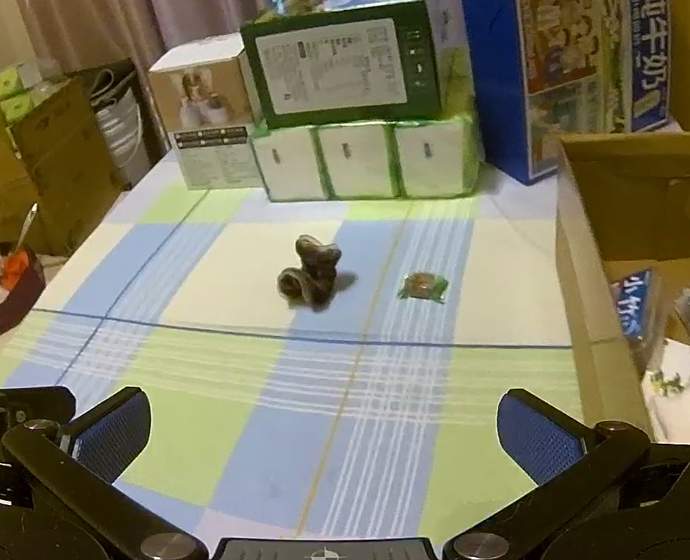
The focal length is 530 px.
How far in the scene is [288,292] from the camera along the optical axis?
1.619 ft

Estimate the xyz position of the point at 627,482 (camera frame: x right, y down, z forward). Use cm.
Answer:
(4.6, 3.3, 7.4)

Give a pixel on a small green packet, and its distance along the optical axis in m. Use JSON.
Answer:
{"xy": [424, 285], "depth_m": 0.473}

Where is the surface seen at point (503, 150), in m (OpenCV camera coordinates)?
(0.184, -0.149, 0.590)

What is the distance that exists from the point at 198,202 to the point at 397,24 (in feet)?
1.17

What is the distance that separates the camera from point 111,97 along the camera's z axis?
1.47 meters

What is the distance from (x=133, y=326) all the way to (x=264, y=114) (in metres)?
0.28

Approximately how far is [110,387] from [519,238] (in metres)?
0.42

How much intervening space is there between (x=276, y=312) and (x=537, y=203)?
11.77 inches

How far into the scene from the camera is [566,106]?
0.54 meters

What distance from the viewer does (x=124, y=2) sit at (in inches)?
57.58

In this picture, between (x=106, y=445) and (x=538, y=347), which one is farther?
(x=538, y=347)

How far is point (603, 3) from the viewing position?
487 millimetres

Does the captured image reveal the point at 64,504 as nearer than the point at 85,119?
Yes

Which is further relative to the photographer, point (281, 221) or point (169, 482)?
point (281, 221)

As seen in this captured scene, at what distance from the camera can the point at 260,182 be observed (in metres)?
0.68

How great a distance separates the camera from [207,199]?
69.2 cm

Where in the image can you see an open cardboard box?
[586, 270]

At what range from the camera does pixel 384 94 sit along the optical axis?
20.97 inches
